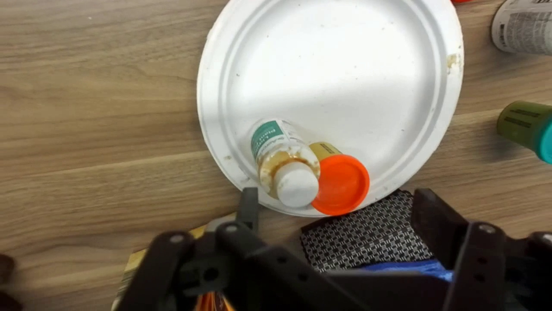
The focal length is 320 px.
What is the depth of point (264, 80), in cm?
25.7
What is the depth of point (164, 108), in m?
0.255
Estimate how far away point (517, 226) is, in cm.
37.5
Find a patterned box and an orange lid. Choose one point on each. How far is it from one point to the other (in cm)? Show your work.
Patterned box: pixel (366, 233), depth ≈ 28.0 cm
Orange lid: pixel (340, 183), depth ≈ 24.5 cm
Gap in the image plane ≈ 5.6 cm
Depth gap = 28.0 - 24.5 = 3.5 cm
Distance = sqrt(gap in the image plane^2 + depth gap^2) = sqrt(5.6^2 + 3.5^2) = 6.6 cm
